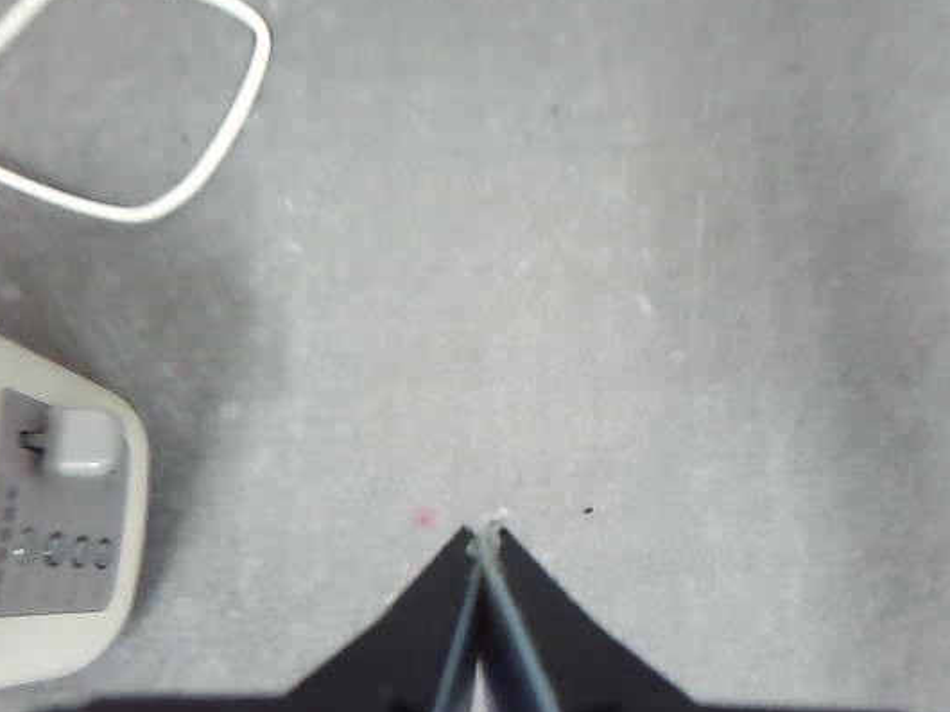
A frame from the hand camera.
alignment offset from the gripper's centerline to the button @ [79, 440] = 16 centimetres left / 6 centimetres down
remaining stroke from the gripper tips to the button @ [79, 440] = 18 centimetres
